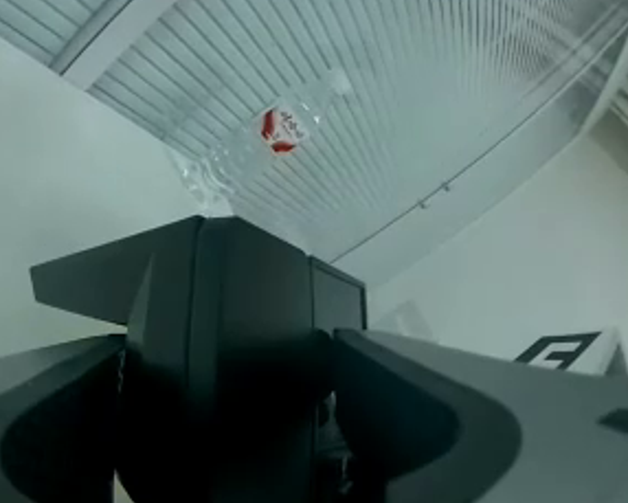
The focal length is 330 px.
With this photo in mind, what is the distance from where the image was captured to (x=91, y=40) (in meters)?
0.221

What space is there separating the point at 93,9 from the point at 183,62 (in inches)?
5.01

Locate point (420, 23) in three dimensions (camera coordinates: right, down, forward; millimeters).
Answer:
(198, -364, 477)

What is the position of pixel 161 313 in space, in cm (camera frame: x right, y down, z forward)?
(-4.4, 2.0, 9.3)

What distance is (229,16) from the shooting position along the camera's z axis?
31.2 centimetres

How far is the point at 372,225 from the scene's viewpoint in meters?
1.168

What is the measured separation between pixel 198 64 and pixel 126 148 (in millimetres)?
149

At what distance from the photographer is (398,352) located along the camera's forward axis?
105 mm

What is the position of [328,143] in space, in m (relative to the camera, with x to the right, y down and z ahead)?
(0.033, -0.209, 0.636)

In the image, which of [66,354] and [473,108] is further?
[473,108]

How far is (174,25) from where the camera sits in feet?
0.936

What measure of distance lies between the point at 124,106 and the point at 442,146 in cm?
84.7

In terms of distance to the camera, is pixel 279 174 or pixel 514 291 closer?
pixel 279 174

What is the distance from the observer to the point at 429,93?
66.6cm

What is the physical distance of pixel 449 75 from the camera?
647 millimetres

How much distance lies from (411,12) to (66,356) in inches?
23.42

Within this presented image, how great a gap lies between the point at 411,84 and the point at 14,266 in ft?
2.246

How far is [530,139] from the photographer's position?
4.531ft

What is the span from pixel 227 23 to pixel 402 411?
0.401 m

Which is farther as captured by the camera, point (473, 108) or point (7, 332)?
point (473, 108)

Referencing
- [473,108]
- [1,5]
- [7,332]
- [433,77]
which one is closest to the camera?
[7,332]

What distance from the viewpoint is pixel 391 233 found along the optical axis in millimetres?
1329

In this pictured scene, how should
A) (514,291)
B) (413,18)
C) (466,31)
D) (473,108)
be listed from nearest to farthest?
1. (413,18)
2. (466,31)
3. (473,108)
4. (514,291)
